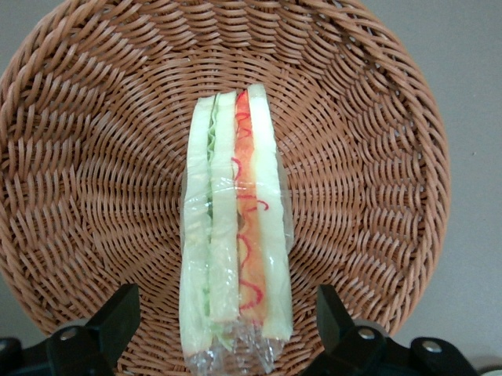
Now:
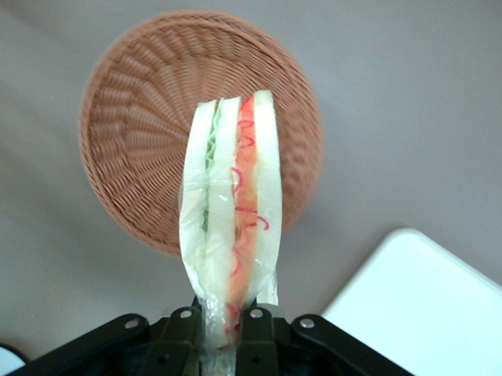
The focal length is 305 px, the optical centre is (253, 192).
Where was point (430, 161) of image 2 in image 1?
out of view
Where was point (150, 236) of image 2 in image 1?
hidden
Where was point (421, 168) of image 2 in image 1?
out of view
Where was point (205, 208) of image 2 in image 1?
moved
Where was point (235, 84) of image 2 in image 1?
[293, 107]
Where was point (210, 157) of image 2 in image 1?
moved
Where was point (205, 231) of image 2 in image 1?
moved
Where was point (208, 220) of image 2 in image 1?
moved
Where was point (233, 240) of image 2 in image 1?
moved
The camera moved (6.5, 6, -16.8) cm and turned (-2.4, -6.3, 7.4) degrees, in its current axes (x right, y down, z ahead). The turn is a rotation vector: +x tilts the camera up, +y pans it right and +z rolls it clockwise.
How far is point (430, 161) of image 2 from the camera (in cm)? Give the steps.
Match in image 1: out of view, so can't triangulate
Depth by eye ~ 39.7 cm
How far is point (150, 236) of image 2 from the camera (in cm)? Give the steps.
Match in image 1: hidden, so can't triangulate
Depth by eye ~ 39.5 cm
